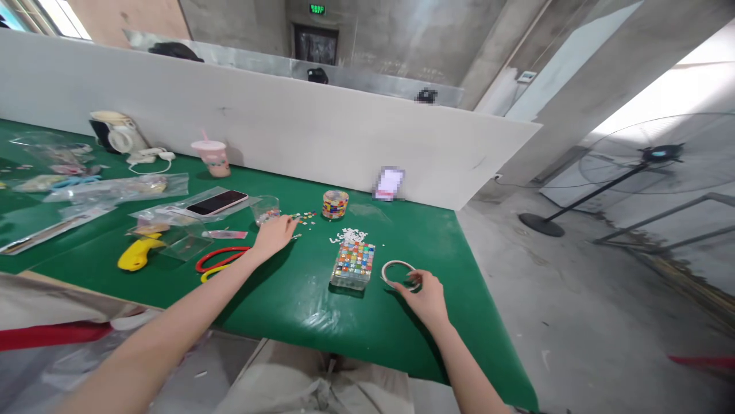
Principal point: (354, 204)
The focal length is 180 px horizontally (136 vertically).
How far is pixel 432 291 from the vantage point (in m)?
0.350

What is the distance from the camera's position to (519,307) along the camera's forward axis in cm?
119.9

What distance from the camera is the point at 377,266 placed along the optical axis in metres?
0.444

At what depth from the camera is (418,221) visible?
2.048ft

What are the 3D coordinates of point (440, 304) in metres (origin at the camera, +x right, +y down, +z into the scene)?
(0.160, 0.247, 0.339)

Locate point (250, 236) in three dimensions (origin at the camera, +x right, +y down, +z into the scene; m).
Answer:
(-0.267, 0.107, 0.463)

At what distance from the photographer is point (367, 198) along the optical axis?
2.262 ft

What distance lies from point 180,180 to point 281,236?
0.510 m

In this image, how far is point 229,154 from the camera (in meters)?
0.703

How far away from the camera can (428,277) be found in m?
0.364

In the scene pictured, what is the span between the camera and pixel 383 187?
0.664 m

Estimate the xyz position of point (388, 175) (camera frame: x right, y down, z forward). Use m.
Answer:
(0.117, -0.140, 0.630)

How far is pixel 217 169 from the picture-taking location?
62.9cm

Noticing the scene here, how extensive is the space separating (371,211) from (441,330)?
420mm

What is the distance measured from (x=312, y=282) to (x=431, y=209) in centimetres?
53.4
